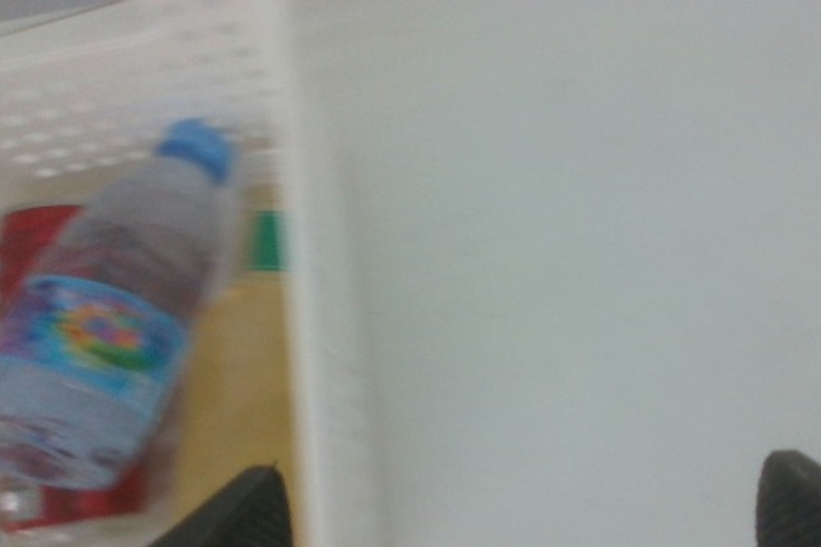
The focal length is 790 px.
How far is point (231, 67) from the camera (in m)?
0.314
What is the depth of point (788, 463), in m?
0.111
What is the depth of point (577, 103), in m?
0.406
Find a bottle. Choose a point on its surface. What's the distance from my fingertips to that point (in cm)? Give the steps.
Where the fingertips would meet: at (520, 521), depth ≈ 11.9 cm
Bottle: at (65, 390), depth ≈ 28.3 cm
Forward = object depth - fingertip depth = 28.3 - 11.9 = 16.4 cm
Right of the fingertips ≈ -15.6 cm
Down from the fingertips ≈ -0.4 cm
Distance = √(forward² + right² + down²) = √(16.4² + (-15.6)² + (-0.4)²) = 22.6 cm
